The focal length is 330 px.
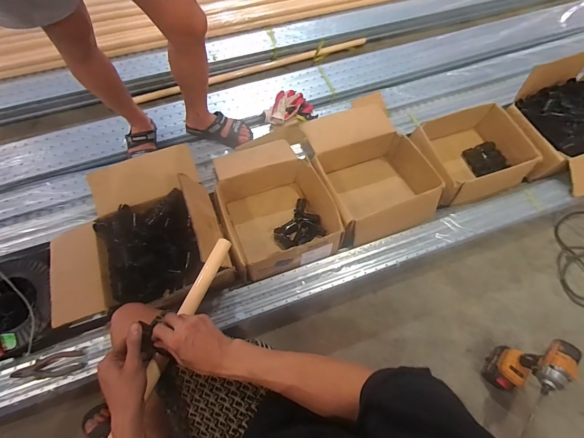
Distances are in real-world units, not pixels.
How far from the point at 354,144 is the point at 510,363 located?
0.80 metres

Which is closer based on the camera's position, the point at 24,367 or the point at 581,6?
the point at 24,367

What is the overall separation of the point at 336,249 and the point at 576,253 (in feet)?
3.04

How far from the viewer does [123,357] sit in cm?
50.7

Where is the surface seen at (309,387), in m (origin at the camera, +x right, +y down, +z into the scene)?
(0.024, 0.233, 0.460)

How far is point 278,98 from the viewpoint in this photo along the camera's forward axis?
128.0 centimetres

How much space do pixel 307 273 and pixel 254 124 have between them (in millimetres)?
628

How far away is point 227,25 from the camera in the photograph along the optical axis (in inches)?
58.93

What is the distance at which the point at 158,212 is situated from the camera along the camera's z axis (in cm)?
91.2

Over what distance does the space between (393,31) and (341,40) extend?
0.27 meters

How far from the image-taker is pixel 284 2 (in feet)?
5.16

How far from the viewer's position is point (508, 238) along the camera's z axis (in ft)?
4.16

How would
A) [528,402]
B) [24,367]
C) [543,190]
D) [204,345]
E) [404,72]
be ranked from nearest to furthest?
[204,345], [24,367], [528,402], [543,190], [404,72]

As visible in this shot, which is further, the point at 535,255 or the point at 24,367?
the point at 535,255

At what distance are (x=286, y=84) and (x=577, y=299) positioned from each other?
131.0 cm

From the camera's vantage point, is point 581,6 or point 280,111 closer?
point 280,111

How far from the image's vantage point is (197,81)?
3.325ft

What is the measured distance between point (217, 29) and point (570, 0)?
180.5 centimetres

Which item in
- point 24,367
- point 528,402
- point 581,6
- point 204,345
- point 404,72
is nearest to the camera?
point 204,345

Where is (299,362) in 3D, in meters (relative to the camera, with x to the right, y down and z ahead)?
(0.010, 0.205, 0.472)

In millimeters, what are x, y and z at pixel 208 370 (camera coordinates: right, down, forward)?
(-125, 227, 489)

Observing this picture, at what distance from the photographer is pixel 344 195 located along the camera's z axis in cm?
114.1

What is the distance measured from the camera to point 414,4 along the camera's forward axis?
1.65m
